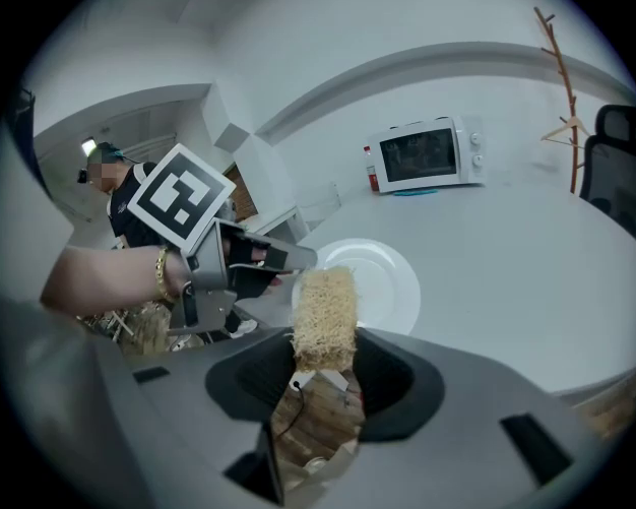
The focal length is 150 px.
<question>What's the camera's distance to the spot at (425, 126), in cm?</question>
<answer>36.8 centimetres</answer>
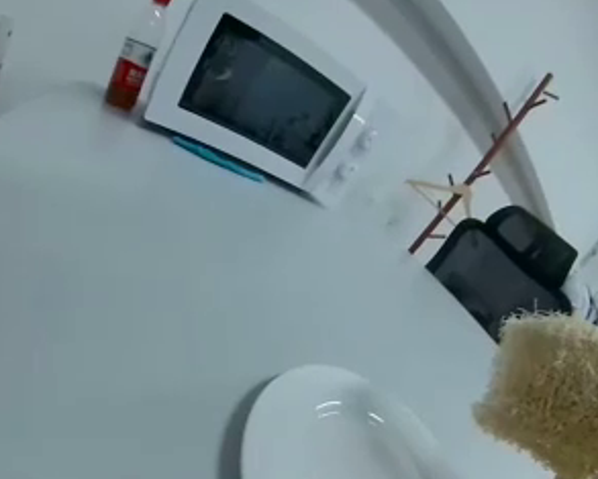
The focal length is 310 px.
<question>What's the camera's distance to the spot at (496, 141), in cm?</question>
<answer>123.9 centimetres</answer>
